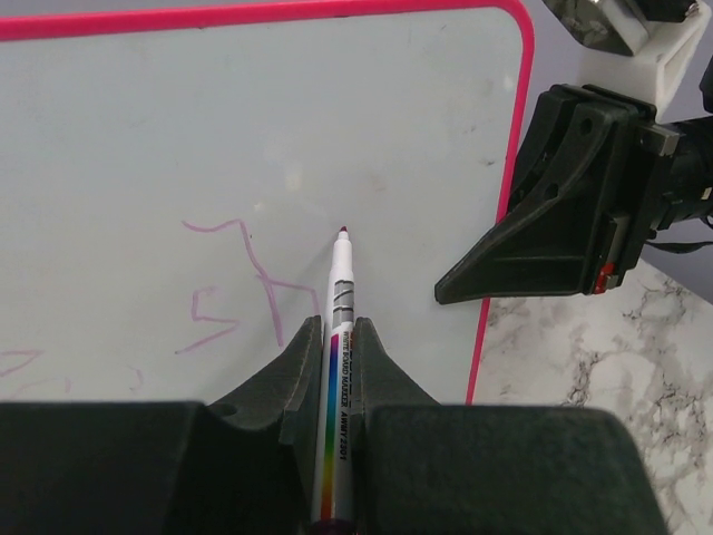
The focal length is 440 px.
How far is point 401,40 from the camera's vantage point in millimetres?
162

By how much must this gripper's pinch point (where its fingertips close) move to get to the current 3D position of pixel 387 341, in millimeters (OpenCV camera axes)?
(22, 20, 97)

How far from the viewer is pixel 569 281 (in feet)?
0.79

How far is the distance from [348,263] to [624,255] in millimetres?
152

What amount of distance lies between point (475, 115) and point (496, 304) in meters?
0.28

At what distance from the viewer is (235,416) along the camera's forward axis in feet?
0.22

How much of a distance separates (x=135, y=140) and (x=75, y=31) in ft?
0.11

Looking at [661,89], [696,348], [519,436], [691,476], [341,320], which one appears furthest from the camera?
[696,348]

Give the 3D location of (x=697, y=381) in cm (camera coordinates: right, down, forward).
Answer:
(33.1, 10.7, 42.3)

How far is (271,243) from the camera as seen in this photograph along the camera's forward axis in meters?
0.19

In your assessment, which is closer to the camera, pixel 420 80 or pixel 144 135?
pixel 144 135

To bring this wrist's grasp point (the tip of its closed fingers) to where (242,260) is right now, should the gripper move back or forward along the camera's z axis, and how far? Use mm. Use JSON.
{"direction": "forward", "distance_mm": 36}

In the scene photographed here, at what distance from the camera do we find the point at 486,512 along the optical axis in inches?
1.22

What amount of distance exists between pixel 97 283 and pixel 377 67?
0.441 ft

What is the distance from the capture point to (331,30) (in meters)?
0.15

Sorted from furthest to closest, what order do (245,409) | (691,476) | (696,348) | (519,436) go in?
(696,348)
(691,476)
(245,409)
(519,436)

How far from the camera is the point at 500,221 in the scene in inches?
9.07

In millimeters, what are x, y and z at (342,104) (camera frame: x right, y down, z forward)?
(-7, -64, 166)

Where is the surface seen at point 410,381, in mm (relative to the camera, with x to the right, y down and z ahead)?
(11, 23, 92)

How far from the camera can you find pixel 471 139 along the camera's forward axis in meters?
0.20

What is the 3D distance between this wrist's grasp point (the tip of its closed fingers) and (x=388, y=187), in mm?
74

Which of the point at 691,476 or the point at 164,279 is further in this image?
the point at 691,476

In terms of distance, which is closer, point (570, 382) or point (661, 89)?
point (661, 89)

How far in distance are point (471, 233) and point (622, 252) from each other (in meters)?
0.08

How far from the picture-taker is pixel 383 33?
0.520 feet

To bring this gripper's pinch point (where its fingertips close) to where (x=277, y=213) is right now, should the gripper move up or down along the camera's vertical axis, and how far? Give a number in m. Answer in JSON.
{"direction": "up", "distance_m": 0.043}

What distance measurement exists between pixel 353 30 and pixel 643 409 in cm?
41.8
